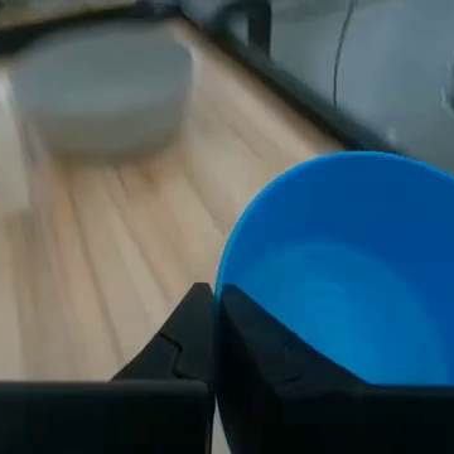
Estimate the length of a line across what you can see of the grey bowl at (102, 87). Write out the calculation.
Physical size ≈ 14.2 cm
Edges: (16, 102), (190, 81)
Size in pixels = √((190 − 16)² + (102 − 81)²) = 175 px
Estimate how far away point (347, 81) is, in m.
2.241
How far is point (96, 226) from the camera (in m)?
0.301
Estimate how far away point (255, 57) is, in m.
0.453
